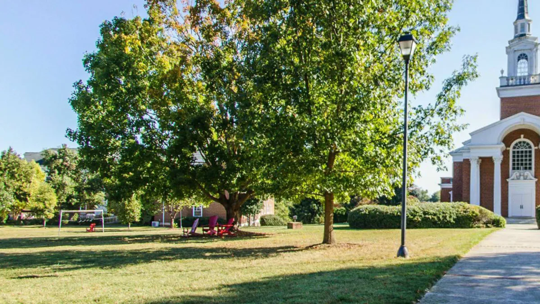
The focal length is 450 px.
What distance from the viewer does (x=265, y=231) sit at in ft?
99.9

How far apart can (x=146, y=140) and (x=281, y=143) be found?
11.5m

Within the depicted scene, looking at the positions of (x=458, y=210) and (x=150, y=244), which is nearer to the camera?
(x=150, y=244)

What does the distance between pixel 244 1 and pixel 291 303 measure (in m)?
13.2

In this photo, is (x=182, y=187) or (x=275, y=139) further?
(x=182, y=187)

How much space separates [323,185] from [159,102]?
11.6 m

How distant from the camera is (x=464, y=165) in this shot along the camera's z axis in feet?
136

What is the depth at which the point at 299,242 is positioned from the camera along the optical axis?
18.8 m

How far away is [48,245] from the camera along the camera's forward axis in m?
20.4

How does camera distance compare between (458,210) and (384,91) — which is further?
(458,210)

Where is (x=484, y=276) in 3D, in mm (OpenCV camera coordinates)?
(4159, 2413, 8695)

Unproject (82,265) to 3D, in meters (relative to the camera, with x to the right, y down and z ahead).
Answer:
(-5.21, 3.15, 12.46)

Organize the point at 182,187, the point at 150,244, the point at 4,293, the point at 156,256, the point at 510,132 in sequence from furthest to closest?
1. the point at 510,132
2. the point at 182,187
3. the point at 150,244
4. the point at 156,256
5. the point at 4,293

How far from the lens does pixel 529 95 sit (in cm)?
4025

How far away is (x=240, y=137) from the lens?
18406mm

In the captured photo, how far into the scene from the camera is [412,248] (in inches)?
567

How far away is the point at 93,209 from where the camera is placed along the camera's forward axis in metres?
56.5

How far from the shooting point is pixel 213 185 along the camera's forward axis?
76.9ft

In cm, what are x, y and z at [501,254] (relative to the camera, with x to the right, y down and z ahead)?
(626, 276, 1214)

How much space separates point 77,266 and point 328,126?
824 centimetres

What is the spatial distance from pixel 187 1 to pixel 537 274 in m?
20.6

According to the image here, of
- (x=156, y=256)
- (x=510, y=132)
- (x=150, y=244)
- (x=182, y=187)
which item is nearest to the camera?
(x=156, y=256)

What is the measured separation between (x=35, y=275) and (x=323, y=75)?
9914 mm
